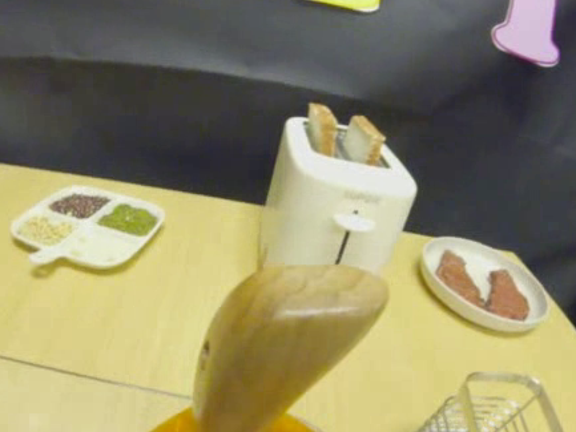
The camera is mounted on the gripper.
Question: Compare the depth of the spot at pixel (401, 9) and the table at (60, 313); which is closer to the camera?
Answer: The table at (60, 313).

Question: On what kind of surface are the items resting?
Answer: A light wood-coloured tabletop

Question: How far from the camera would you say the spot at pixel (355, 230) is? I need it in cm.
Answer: 37.7 cm.

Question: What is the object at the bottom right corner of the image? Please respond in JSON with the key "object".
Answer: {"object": "metal wire basket"}

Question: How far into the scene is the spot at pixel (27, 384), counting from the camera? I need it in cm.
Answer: 18.6 cm.

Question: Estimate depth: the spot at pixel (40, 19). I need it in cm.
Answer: 54.4 cm.

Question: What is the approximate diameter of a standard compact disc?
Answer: About 12 centimetres

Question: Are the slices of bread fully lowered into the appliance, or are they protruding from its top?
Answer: Protruding from the top

